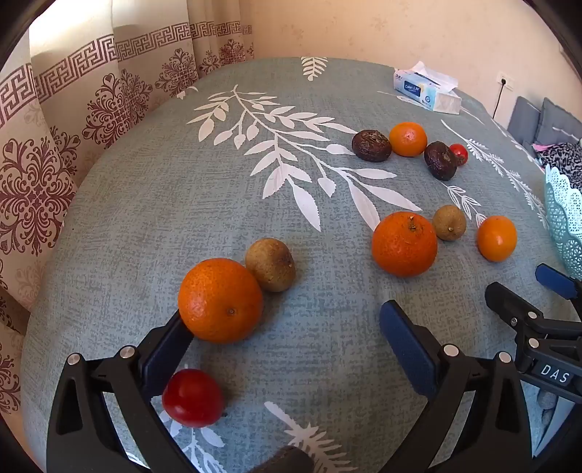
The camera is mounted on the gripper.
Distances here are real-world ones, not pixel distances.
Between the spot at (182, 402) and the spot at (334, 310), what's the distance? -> 86 mm.
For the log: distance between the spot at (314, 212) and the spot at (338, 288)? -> 59 mm.
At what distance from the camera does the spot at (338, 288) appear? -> 118 mm.
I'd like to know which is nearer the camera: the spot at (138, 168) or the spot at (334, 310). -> The spot at (334, 310).
